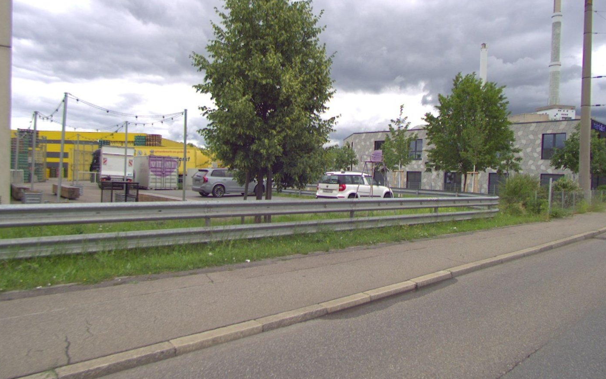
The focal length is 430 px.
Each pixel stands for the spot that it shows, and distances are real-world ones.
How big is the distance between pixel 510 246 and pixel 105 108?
1023 centimetres

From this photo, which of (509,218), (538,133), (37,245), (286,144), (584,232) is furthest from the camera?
(538,133)

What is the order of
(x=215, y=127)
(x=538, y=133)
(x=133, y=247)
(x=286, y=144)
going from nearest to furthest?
(x=133, y=247) → (x=215, y=127) → (x=286, y=144) → (x=538, y=133)

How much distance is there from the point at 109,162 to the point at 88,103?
21.1 m

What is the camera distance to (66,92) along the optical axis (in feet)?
33.0

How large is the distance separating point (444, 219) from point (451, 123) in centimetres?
1977

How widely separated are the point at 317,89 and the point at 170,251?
194 inches

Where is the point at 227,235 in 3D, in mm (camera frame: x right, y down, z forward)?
(-1415, 828, 7973)

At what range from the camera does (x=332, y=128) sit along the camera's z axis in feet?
36.4

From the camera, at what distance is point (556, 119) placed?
42660mm

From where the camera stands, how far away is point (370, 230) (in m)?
10.5

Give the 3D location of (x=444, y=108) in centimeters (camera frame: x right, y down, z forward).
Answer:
(962, -529, 2976)

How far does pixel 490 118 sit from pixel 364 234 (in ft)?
70.4

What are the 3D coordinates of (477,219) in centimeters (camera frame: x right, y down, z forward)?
(580, 96, 1476)

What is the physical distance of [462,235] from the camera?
1114 centimetres

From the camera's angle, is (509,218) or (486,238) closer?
(486,238)

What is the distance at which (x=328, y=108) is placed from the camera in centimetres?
1079

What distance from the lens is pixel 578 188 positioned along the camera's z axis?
84.7 feet

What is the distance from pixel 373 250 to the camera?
851 cm

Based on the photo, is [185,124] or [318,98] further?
[185,124]

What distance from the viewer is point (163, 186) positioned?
33721 millimetres

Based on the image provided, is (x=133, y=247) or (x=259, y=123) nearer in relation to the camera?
(x=133, y=247)

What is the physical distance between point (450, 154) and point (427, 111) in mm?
3264
